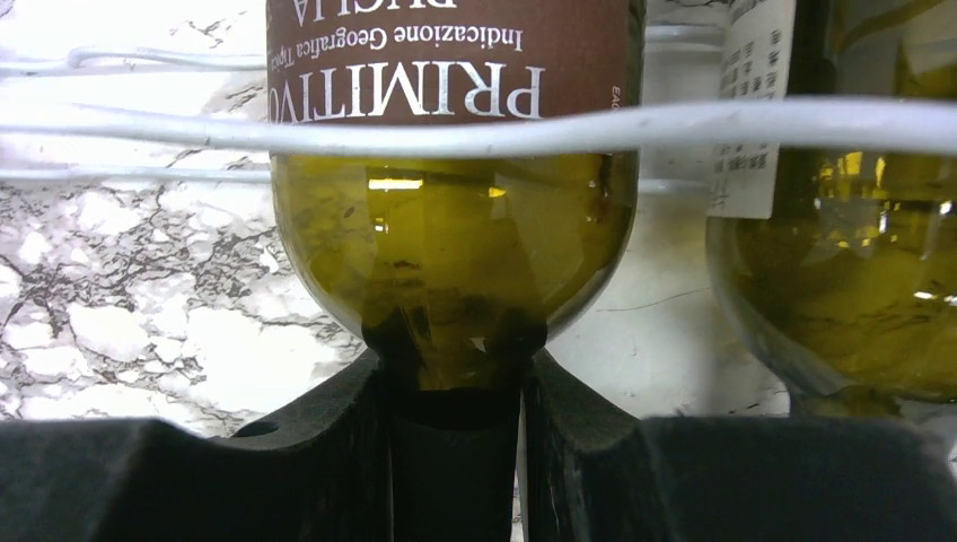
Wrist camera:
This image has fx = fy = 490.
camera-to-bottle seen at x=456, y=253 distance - 8.3 cm
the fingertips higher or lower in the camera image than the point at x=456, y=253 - lower
